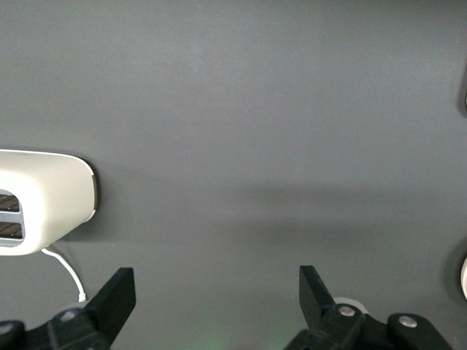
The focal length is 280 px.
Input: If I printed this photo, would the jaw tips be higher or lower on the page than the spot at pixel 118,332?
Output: higher
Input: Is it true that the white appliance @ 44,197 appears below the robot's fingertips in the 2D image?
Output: no
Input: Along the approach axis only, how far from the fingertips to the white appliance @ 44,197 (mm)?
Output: roughly 244mm
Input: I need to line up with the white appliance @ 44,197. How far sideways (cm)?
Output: 26.8cm left
